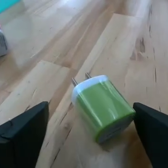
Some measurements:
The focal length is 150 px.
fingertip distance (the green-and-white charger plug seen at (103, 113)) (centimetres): 2.3
